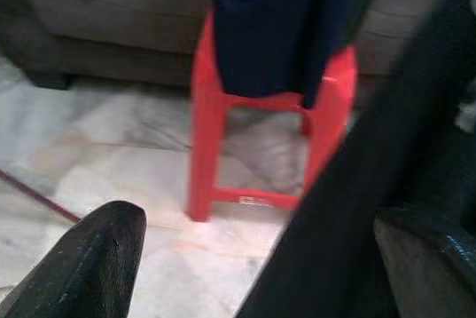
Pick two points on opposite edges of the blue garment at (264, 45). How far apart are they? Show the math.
Physical size: about 17.1 cm
Endpoints: (215, 45), (342, 45)
Size in the image = 342 - 215 = 127 px
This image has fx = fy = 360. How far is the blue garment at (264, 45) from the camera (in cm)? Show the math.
Depth = focal length * physical size / size in the image = 360 * 17.1 / 127 = 48.5 cm
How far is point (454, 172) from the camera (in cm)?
9.3
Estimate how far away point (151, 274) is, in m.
0.803
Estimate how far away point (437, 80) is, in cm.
9.4
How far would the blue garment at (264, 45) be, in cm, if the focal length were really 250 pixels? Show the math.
Depth = focal length * physical size / size in the image = 250 * 17.1 / 127 = 33.7 cm
